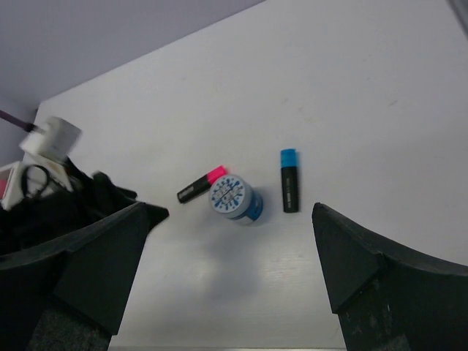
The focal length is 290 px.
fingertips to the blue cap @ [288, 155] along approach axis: 24.4 centimetres
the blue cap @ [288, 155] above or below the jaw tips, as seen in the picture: above
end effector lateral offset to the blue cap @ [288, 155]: 8.2 centimetres to the right
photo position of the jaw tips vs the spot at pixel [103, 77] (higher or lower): lower
